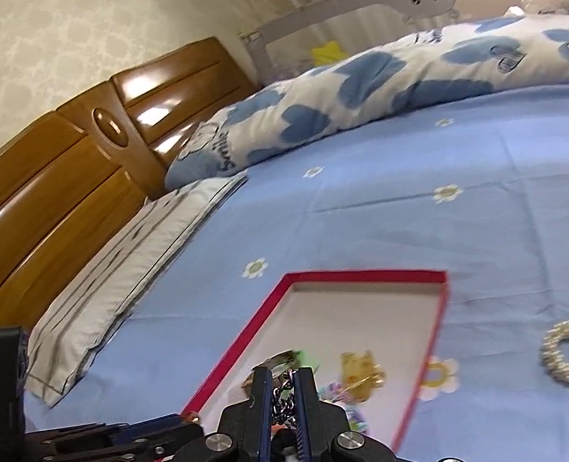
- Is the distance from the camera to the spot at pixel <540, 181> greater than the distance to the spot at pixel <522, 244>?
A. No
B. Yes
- B. Yes
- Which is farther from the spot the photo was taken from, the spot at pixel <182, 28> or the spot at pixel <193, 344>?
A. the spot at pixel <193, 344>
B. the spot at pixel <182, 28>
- B. the spot at pixel <182, 28>
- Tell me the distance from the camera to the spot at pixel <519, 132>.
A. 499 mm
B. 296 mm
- A. 499 mm
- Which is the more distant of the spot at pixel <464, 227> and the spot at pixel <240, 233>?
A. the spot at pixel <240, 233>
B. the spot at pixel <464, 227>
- A. the spot at pixel <240, 233>
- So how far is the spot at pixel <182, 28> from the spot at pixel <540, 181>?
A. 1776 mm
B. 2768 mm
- A. 1776 mm
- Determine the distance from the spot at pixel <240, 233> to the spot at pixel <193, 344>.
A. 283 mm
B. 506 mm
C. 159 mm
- A. 283 mm
